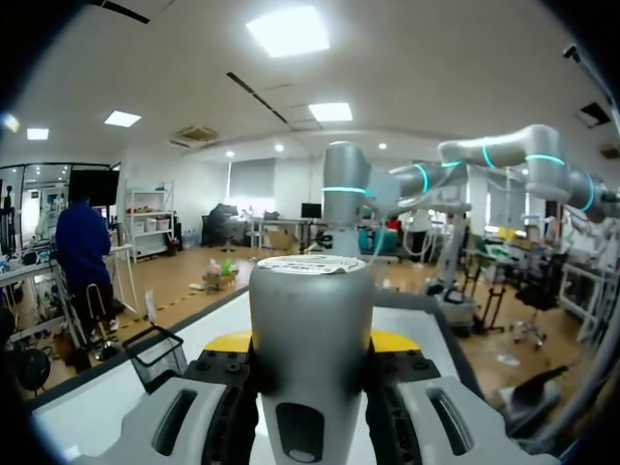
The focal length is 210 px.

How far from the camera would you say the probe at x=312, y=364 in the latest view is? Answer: 0.07 metres
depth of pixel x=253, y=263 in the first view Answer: 3.91 metres
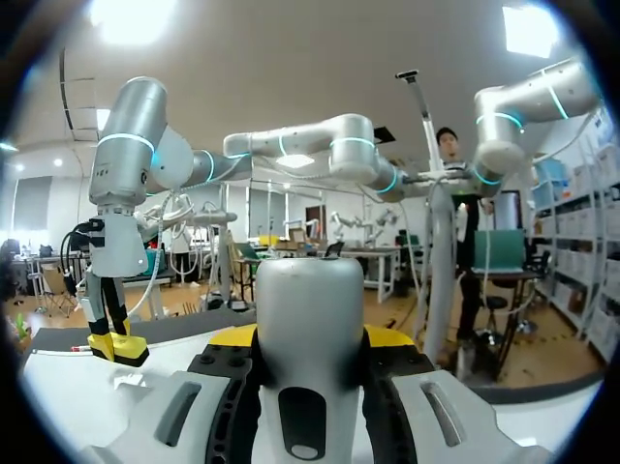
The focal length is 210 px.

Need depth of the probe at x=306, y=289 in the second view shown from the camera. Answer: 0.07 metres
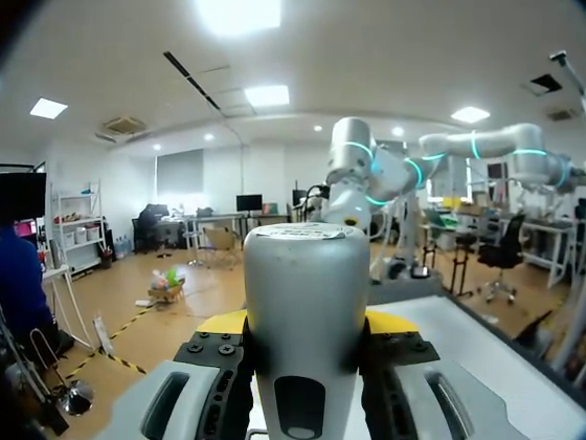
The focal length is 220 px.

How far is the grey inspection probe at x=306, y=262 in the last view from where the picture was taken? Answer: 0.07 metres
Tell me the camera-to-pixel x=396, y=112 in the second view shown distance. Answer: 2.22 metres
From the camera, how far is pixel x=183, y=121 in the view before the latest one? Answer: 2.09 metres
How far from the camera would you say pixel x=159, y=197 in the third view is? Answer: 4.70 metres
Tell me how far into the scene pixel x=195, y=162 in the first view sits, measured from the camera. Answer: 4.76 metres
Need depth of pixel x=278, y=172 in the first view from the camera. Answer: 5.23 metres
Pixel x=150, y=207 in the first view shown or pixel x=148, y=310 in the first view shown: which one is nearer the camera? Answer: pixel x=148, y=310 in the first view shown
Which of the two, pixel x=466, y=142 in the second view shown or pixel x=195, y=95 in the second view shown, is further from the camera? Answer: pixel x=466, y=142 in the second view shown
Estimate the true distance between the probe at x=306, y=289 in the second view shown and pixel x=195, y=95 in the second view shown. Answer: 2.70 metres
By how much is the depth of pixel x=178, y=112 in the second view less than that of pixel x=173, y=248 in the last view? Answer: 2.85 metres
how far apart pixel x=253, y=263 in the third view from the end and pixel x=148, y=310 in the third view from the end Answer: 2.47 metres
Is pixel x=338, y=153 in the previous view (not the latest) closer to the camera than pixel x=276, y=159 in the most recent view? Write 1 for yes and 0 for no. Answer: 1
